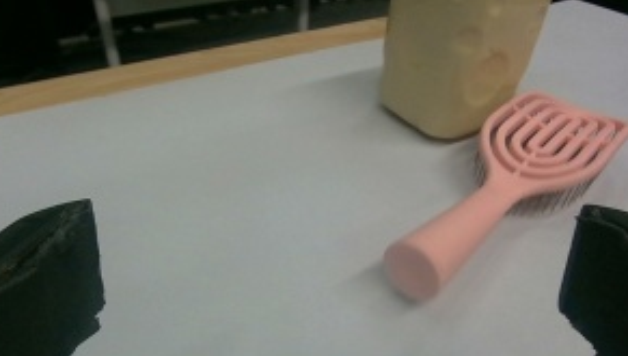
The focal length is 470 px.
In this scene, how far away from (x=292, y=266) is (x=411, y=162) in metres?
0.127

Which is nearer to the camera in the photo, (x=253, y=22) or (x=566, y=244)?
(x=566, y=244)

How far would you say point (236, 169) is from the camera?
314 mm

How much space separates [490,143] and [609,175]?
0.095 meters

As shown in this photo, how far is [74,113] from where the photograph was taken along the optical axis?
364 mm

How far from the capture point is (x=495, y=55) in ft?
1.029

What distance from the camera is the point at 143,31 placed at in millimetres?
2074

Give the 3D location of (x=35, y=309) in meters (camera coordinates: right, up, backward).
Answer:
(-0.041, -0.019, -0.065)

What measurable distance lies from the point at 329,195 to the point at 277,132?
80 mm

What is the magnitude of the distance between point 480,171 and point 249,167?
0.496 feet

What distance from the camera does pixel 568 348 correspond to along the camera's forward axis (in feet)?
0.715

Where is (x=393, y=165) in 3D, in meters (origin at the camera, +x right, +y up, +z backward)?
(0.054, 0.009, -0.327)

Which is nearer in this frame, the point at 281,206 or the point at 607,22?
the point at 281,206

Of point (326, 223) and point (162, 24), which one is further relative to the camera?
point (162, 24)

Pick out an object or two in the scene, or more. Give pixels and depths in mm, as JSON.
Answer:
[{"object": "hairbrush", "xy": [510, 186], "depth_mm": 276}]

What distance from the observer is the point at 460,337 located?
8.62 inches

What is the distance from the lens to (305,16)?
188.6 centimetres

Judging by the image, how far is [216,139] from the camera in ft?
1.126
